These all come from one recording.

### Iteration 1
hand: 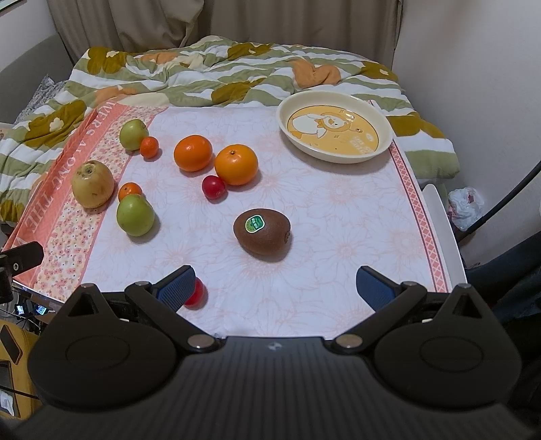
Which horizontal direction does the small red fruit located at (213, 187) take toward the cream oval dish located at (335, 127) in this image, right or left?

right

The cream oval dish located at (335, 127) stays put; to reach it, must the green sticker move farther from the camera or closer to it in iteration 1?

farther

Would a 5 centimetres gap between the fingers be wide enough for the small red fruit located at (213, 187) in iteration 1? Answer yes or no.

yes


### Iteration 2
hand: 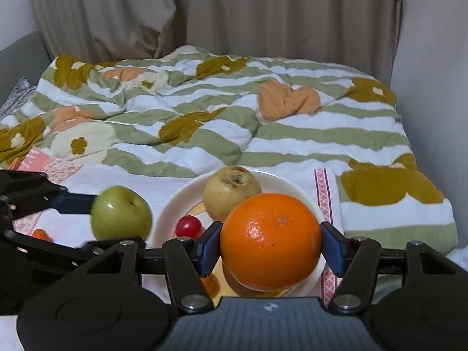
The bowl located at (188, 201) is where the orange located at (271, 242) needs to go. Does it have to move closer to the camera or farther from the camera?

farther

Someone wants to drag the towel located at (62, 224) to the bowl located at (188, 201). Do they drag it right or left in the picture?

right

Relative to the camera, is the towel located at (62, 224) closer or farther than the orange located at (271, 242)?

farther

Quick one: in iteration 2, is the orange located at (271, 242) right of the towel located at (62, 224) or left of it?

right

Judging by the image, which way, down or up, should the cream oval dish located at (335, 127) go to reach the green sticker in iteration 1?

down

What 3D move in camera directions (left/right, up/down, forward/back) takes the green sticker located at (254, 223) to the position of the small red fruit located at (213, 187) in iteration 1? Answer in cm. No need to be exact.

left: 6 centimetres, up: 4 centimetres and forward: 5 centimetres

